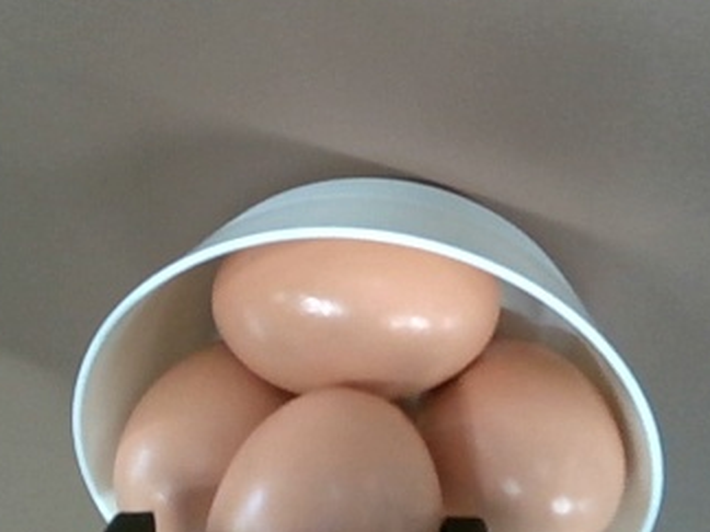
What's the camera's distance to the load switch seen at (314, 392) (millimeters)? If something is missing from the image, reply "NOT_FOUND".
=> NOT_FOUND
Where in the image do you see the top egg, and how far from the camera (in millimeters)? If something is missing from the image, reply "NOT_FOUND".
=> (325, 522), 141 millimetres
which one closer to camera, the spot at pixel (566, 180) or the spot at pixel (40, 305)?
=> The spot at pixel (566, 180) sits closer.
Camera distance of the spot at pixel (134, 252) (millimeters)?
=> Depth: 210 millimetres.
